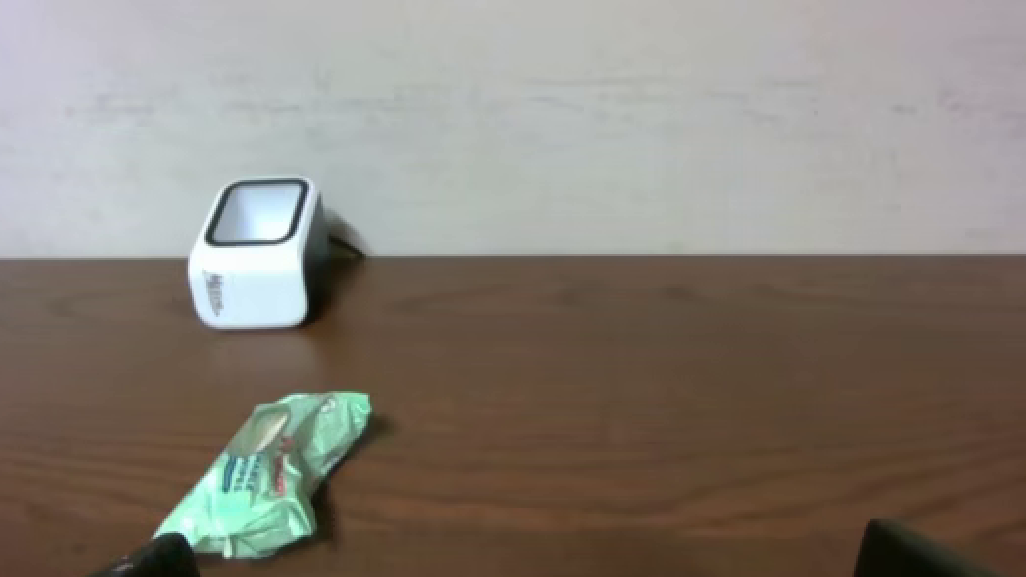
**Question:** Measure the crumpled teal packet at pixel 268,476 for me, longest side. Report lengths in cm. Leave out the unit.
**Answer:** 10.8

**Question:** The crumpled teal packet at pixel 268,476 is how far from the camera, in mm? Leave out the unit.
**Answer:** 304

